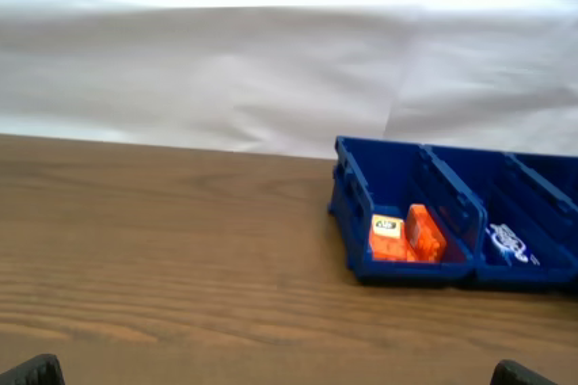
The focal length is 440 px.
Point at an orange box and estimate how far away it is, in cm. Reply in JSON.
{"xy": [426, 236], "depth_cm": 39.2}
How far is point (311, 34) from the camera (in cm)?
52.3
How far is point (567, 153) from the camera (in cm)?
62.9
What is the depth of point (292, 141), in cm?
59.8
